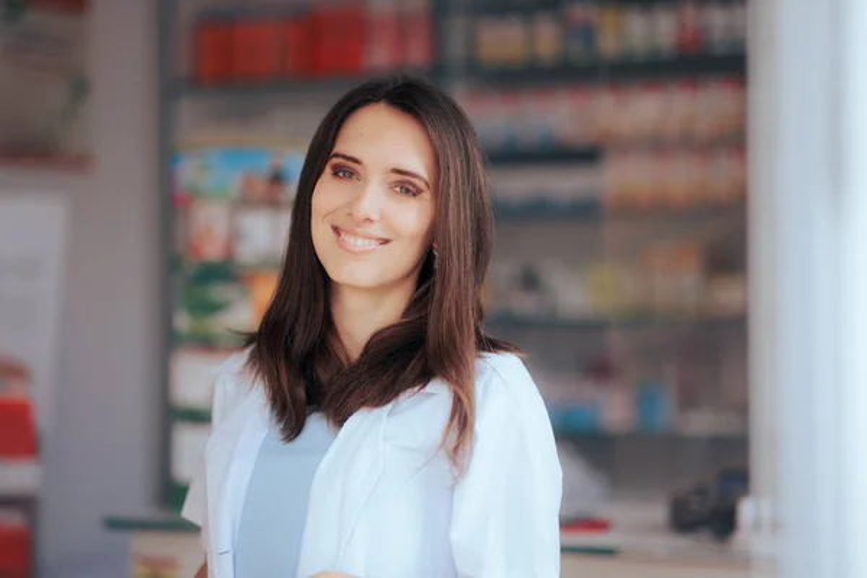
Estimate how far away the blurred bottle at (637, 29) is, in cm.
540.6
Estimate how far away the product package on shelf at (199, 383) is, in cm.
539.8
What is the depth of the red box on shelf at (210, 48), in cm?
587.1
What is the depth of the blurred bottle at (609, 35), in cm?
543.4
